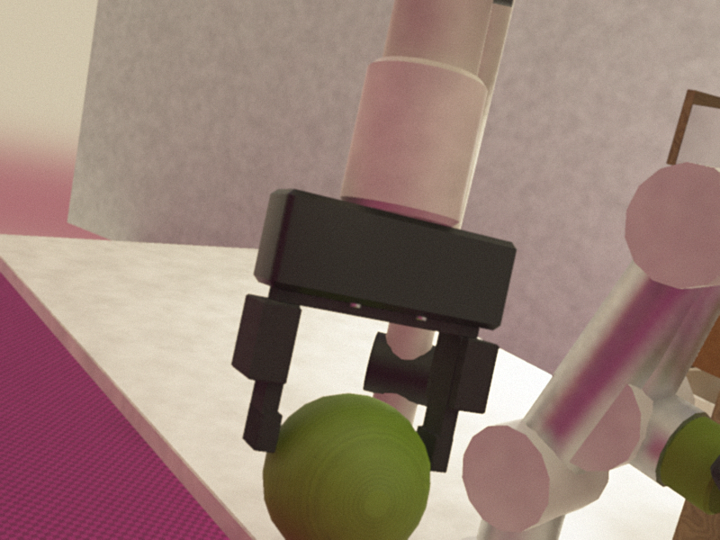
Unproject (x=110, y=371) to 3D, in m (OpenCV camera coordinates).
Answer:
(-0.347, 0.141, 1.187)

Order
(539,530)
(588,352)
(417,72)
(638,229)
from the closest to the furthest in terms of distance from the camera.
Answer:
(417,72), (638,229), (588,352), (539,530)

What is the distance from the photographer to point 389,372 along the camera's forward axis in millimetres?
803

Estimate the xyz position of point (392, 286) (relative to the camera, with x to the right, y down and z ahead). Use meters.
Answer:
(0.015, 0.008, 0.387)

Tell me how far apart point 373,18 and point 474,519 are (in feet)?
11.41

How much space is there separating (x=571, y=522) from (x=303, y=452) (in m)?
0.75

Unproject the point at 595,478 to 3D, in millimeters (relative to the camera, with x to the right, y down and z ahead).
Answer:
(217, 192, 789)

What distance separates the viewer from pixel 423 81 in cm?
37.4

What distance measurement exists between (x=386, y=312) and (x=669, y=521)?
2.784 ft

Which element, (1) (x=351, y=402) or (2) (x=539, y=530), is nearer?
(1) (x=351, y=402)

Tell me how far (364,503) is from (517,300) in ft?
11.57

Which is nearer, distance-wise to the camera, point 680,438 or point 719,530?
point 680,438

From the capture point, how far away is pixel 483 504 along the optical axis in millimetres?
783

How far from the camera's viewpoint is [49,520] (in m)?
2.21

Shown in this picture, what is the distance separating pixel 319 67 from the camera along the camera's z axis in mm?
4313

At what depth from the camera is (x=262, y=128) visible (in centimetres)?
454.1

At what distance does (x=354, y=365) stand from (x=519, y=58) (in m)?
2.65

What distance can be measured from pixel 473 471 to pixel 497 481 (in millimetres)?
27

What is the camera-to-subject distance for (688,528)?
0.94 metres

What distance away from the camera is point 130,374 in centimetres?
119.0

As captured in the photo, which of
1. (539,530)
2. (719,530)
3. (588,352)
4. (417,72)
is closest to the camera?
(417,72)

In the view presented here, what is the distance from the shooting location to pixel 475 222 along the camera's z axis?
390.4 cm

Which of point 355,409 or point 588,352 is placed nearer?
point 355,409
